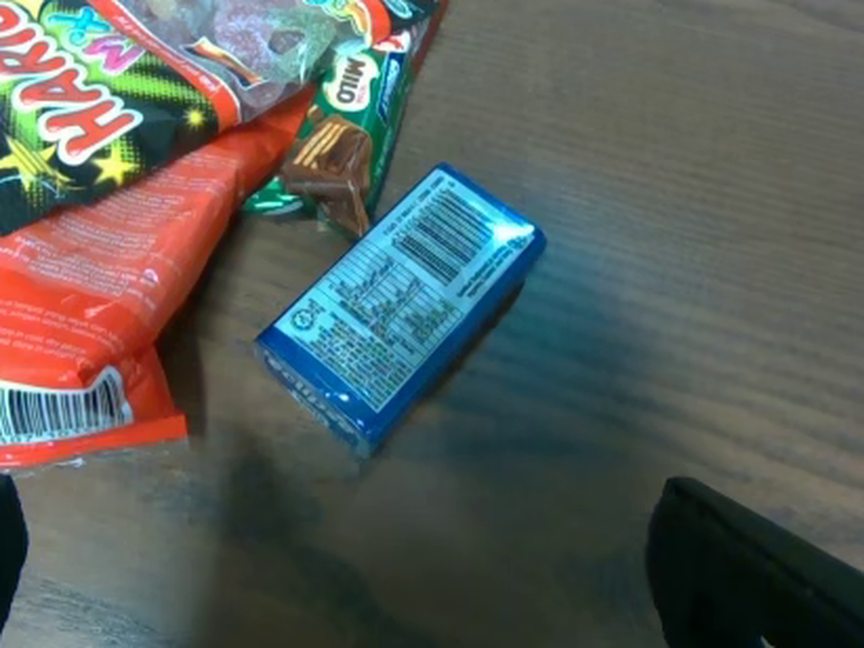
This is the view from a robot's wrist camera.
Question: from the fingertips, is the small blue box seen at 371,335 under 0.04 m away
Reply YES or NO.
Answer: NO

